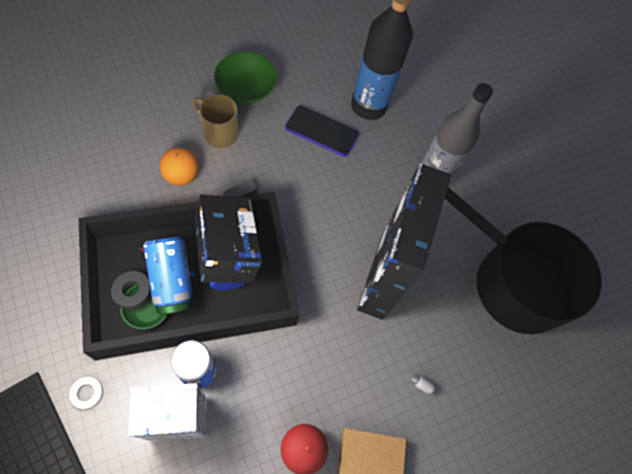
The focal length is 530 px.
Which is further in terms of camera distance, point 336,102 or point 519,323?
point 336,102

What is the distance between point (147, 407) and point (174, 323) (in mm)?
238

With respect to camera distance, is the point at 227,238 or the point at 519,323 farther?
the point at 519,323

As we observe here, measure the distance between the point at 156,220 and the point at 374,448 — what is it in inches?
23.37

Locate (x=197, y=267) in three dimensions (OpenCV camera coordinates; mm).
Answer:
(-238, 61, 1052)

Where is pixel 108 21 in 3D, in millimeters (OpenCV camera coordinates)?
(-513, -533, 1287)

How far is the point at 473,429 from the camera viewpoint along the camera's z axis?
984mm

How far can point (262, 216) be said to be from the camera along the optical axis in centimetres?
111.2

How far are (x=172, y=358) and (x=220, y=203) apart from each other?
29.2cm

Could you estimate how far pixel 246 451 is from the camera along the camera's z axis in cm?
92.7

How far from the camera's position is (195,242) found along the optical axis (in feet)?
3.52

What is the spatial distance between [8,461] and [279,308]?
52.9 centimetres

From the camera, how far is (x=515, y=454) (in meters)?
0.97

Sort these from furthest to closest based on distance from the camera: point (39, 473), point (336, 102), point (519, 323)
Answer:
point (336, 102) → point (519, 323) → point (39, 473)

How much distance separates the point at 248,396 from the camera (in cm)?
96.5

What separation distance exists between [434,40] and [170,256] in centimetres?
89.7

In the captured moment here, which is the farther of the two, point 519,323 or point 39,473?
point 519,323

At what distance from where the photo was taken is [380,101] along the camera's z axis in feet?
3.88

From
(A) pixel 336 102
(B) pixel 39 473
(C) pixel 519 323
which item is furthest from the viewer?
(A) pixel 336 102

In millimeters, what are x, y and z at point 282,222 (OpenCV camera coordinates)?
(-71, -30, 1114)

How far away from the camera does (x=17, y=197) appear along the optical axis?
1.08m

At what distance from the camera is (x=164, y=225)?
1.06 m

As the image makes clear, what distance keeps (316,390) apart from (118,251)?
0.48m
